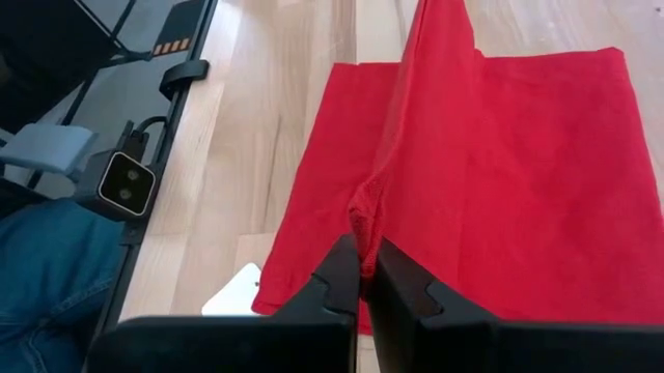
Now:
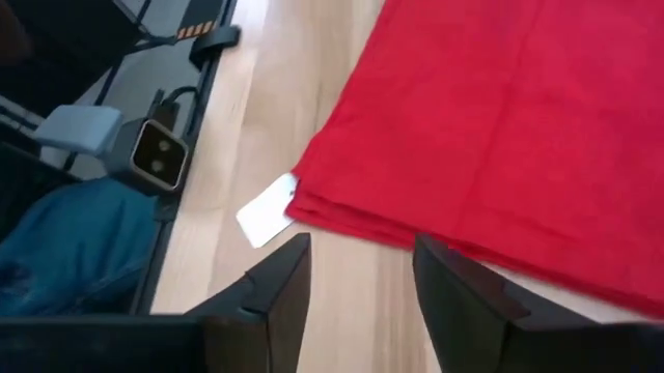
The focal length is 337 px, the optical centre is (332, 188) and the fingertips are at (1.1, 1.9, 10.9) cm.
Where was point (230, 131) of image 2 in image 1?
[197, 158]
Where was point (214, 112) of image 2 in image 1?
[182, 141]
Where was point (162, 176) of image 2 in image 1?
[129, 204]
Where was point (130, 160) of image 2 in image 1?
[97, 190]
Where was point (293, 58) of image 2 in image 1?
[257, 91]
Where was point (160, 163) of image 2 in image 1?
[128, 191]
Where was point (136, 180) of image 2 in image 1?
[103, 208]
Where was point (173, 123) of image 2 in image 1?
[142, 152]
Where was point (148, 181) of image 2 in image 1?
[115, 209]
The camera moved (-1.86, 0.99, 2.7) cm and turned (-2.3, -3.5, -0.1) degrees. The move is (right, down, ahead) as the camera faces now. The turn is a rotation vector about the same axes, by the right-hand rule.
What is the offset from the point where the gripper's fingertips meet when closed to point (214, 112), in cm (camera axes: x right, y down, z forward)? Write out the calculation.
Same point in image 1: (182, 141)
Lens distortion: small
With the camera's turn undone = (182, 141) rotated by (2.3, 3.5, 0.1) degrees = (205, 128)
Disparity in y = 128 - 112 = 16 px
Pixels from centre = 128 - 188 = -60 px
Depth = (focal length · move down - pixels from centre · move ahead) / disparity = (337 · 0.99 - (-60) · 2.7) / 16 = (333.63 - (-162)) / 16 = 495.63 / 16 = 31.0 cm
Right of the camera = (x - centre x) · depth / focal length = (214 - 332) · 31.0 / 337 = -10.9 cm
Down from the camera = (y - centre y) · depth / focal length = (112 - 188) · 31.0 / 337 = -7.0 cm
From the fingertips = (right, down, depth) - fingertips = (-10.9, -7.0, 31.0) - (1.1, 1.9, 10.9) = (-12.0, -8.9, 20.1) cm
Between the fingers? no
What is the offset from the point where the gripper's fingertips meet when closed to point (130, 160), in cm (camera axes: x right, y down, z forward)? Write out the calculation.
Same point in image 1: (97, 190)
Lens distortion: small
With the camera's turn undone = (97, 190) rotated by (2.3, 3.5, 0.1) degrees = (126, 176)
Disparity in y = 176 - 160 = 16 px
Pixels from centre = 176 - 188 = -12 px
Depth = (focal length · move down - pixels from centre · move ahead) / disparity = (337 · 0.99 - (-12) · 2.7) / 16 = (333.63 - (-32.4)) / 16 = 366.03 / 16 = 22.9 cm
Right of the camera ≈ -13.9 cm
Down from the camera ≈ -1.9 cm
From the fingertips = (right, down, depth) - fingertips = (-13.9, -1.9, 22.9) - (1.1, 1.9, 10.9) = (-15.0, -3.8, 12.0) cm
Between the fingers? no
